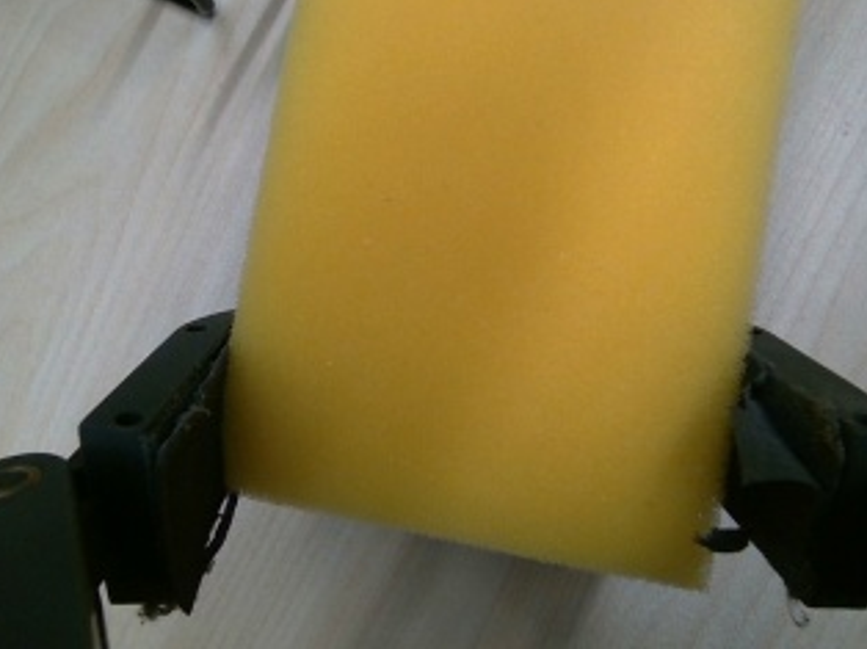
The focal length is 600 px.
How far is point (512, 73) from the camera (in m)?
0.077
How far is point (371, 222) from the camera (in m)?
0.079
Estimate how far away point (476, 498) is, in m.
0.077
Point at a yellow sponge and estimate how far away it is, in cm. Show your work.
Location: (490, 341)
Endpoints: (261, 203), (748, 287)
Size in pixels = √((748 - 261)² + (287 - 203)²) = 494 px
Real size ≈ 6.6 cm
Distance from the camera = focal length × real size / size in pixels = 600 × 6.6 / 494 = 8.0 cm
